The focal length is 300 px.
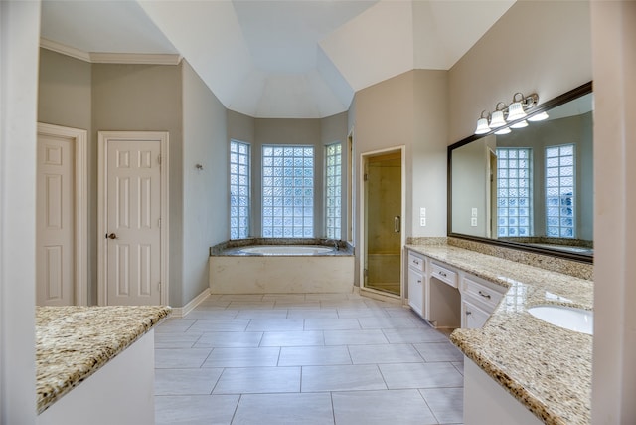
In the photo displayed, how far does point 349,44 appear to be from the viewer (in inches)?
149

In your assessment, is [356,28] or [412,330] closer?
[412,330]

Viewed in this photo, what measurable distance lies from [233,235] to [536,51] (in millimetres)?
4608

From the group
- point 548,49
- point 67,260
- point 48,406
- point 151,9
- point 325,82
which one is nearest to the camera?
point 48,406

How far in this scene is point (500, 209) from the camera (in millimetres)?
2693

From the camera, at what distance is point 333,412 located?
1.79 m

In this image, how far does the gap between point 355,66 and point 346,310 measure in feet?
10.2

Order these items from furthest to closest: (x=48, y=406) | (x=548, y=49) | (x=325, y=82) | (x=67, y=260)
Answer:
(x=325, y=82), (x=67, y=260), (x=548, y=49), (x=48, y=406)

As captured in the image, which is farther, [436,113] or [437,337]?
[436,113]

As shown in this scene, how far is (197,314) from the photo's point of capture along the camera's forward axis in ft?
11.4

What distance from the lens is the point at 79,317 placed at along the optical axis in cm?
108

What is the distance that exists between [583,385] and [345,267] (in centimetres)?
377

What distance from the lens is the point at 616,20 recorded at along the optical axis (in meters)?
0.41

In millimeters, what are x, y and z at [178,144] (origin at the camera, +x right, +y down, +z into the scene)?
(-1568, -759, 3367)

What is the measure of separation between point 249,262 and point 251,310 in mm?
888

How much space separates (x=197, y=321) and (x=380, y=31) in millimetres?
3843

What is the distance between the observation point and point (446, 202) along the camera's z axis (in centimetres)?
366

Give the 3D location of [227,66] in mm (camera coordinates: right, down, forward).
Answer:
(-1261, -2026, 4160)

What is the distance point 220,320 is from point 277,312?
2.15 feet

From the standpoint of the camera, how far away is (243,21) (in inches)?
144

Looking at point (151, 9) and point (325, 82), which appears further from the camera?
point (325, 82)

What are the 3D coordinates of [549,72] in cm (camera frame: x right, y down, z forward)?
(167, -101, 217)

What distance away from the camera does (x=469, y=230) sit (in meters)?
3.23
